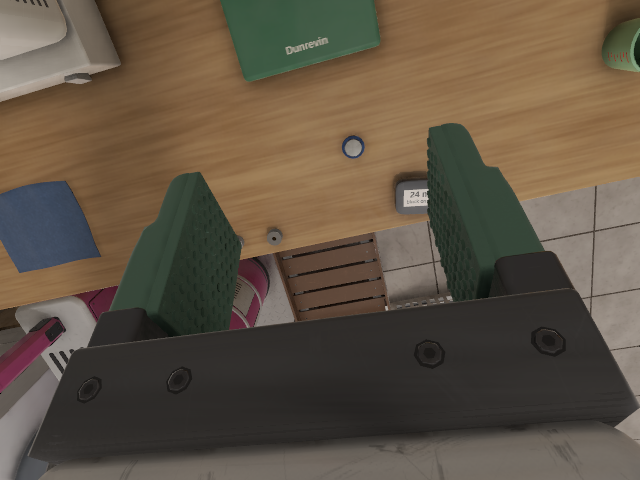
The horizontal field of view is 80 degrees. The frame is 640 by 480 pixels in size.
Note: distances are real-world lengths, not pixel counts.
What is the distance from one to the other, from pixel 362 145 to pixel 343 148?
24 millimetres

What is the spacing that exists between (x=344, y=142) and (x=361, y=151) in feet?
0.080

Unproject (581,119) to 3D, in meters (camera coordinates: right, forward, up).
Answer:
(0.312, 0.456, 0.144)

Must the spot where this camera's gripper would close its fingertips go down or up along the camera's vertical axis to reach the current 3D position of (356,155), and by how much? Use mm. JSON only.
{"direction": "up", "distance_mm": 91}

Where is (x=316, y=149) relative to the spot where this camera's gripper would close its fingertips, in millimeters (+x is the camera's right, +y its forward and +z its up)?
(-5, 355, 100)

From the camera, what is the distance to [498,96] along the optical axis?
1.475ft

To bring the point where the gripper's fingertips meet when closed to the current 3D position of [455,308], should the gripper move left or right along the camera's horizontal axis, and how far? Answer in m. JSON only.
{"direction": "right", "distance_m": 0.023}

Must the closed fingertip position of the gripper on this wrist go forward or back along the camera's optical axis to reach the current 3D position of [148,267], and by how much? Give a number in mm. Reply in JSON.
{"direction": "back", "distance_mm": 34}

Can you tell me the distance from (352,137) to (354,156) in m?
0.024

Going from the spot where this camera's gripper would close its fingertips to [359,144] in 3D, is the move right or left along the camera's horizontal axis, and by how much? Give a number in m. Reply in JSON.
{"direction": "right", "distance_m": 0.048}

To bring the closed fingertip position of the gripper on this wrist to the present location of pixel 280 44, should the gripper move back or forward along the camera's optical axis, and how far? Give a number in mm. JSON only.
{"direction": "forward", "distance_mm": 290}

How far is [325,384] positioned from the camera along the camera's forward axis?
6.1 cm

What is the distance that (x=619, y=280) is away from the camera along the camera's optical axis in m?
1.539

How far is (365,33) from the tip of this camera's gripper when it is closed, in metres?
0.353

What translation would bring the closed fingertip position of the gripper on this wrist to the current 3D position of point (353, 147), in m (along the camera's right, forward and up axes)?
(0.041, 0.345, 0.100)

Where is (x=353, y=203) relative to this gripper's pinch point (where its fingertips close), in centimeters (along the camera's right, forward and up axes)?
(4.5, 38.3, 3.3)

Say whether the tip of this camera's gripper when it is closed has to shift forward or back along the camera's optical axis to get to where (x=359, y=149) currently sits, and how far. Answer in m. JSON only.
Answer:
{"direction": "forward", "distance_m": 0.346}

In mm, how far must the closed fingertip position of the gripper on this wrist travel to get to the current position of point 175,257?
53

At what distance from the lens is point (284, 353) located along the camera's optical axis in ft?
0.217

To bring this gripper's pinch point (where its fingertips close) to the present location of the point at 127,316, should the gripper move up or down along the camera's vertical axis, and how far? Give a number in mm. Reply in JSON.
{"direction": "down", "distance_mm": 33}
